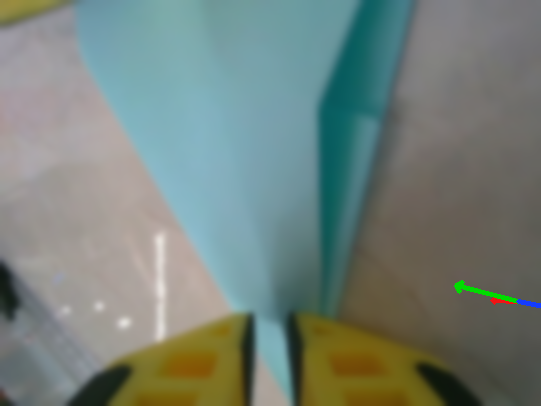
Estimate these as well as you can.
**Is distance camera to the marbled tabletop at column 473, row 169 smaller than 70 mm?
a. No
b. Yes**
b

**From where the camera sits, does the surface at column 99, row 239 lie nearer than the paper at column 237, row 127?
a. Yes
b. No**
b

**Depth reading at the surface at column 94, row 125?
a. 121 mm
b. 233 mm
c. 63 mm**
a

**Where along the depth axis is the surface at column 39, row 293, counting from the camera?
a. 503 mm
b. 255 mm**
b

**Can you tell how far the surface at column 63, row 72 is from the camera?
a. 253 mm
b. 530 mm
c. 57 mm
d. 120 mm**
d

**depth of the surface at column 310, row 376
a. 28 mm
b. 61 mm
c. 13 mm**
b

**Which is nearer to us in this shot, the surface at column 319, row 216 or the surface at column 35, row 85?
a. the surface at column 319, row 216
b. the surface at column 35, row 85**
a

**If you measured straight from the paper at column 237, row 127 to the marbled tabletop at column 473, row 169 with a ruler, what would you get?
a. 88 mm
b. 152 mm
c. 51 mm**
c

